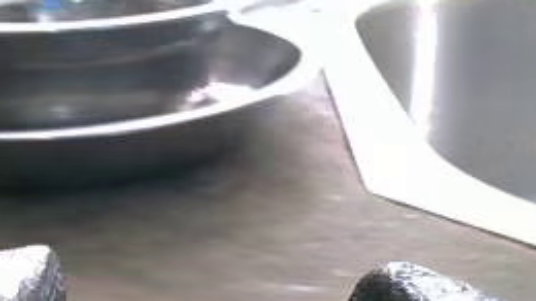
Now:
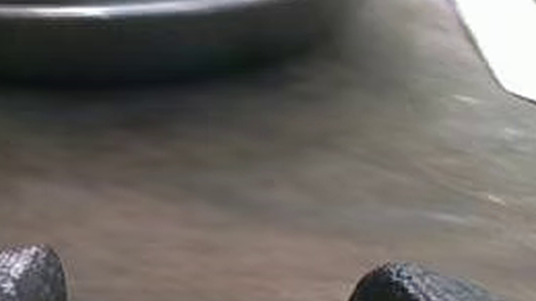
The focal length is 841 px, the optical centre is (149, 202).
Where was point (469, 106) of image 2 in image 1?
[337, 203]
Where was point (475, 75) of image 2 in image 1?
[347, 178]
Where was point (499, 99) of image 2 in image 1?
[362, 198]
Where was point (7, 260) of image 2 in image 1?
on the gripper
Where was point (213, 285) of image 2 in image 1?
out of view
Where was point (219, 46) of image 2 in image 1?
[140, 158]
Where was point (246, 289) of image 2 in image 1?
out of view
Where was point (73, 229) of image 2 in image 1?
out of view
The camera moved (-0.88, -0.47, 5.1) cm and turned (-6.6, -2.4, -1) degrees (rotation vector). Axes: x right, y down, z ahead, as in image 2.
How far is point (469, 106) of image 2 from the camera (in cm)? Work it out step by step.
In image 1: (337, 203)
Lens distortion: small
Corrected for the turn = (337, 203) rotated by (6.6, 2.4, 1) degrees = (377, 109)
Disparity in x = 377 - 469 = -92 px
Pixels from centre = 377 - 149 = 228 px
Depth = (focal length × move right - pixels from centre × move ahead) / disparity = (841 × (-0.88) - 228 × 5.1) / (-92) = (-740.08 - 1162.8) / (-92) = -1902.88 / (-92) = 20.7 cm
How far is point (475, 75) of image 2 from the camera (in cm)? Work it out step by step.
In image 1: (347, 178)
Lens distortion: small
Corrected for the turn = (347, 178) rotated by (6.6, 2.4, 1) degrees = (388, 83)
Disparity in x = 388 - 475 = -87 px
Pixels from centre = 388 - 149 = 239 px
Depth = (focal length × move right - pixels from centre × move ahead) / disparity = (841 × (-0.88) - 239 × 5.1) / (-87) = (-740.08 - 1218.9) / (-87) = -1958.98 / (-87) = 22.5 cm
